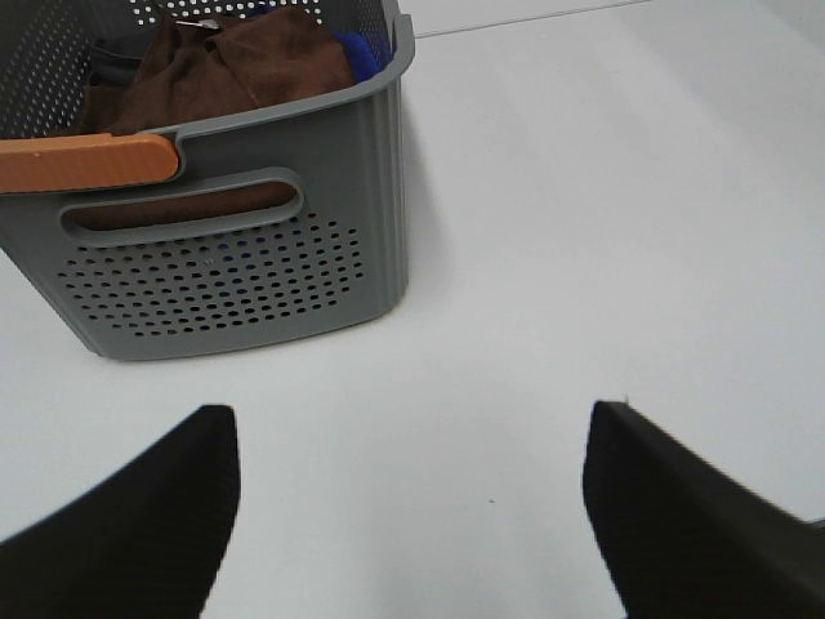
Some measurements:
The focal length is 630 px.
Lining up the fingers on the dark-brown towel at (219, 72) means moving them 12.9 cm left and 4.9 cm up.
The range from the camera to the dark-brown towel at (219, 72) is 45.3 cm.
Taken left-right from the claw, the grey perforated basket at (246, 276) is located 9.3 cm left.
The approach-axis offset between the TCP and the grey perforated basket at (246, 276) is 25.1 cm.
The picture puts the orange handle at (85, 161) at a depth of 28.5 cm.
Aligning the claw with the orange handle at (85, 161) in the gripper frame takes 14.1 cm left and 2.1 cm up.
